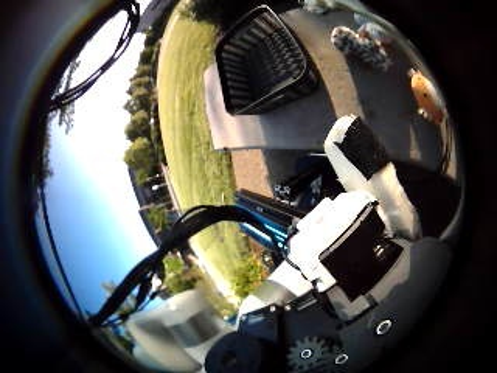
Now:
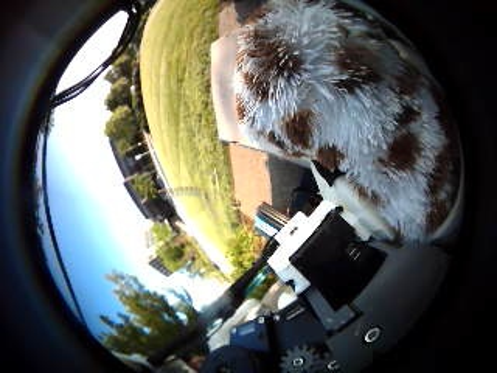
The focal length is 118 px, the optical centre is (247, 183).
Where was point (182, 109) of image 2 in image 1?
[194, 140]
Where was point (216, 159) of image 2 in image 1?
[223, 183]
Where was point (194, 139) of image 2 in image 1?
[204, 166]
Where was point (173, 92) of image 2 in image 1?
[186, 125]
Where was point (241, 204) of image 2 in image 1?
hidden
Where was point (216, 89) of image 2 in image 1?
[209, 106]
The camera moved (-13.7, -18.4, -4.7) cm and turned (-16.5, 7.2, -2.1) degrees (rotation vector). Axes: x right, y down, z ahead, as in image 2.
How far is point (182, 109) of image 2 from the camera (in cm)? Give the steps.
In image 1: (194, 140)
Lens distortion: too large to triangulate
Depth by eye ≈ 198.7 cm
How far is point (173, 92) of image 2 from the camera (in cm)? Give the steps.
In image 1: (186, 125)
Lens distortion: too large to triangulate
Depth by eye ≈ 194.0 cm
